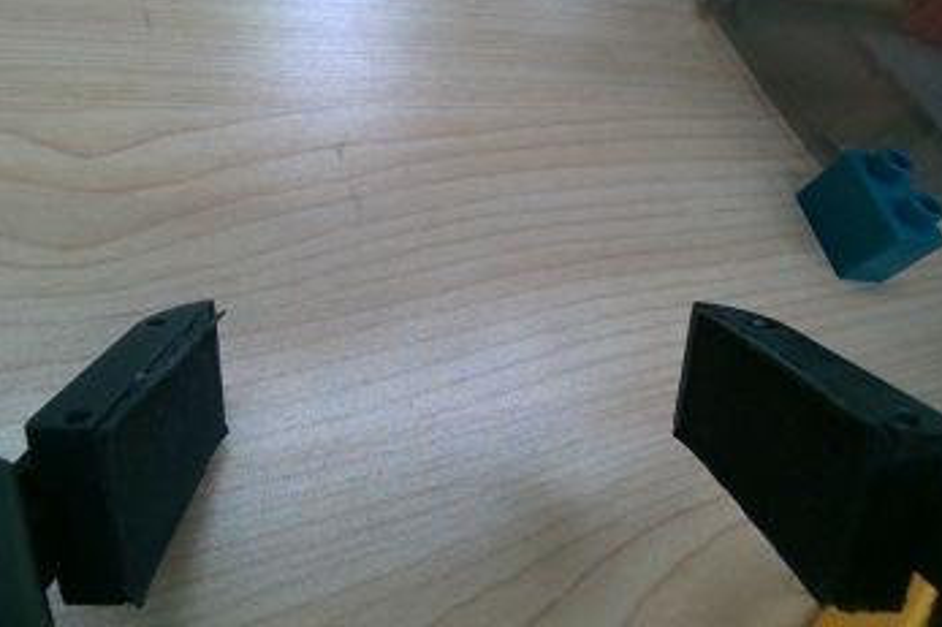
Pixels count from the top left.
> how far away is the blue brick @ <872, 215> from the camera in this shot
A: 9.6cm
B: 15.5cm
B
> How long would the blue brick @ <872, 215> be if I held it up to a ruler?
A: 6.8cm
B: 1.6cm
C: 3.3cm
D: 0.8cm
C
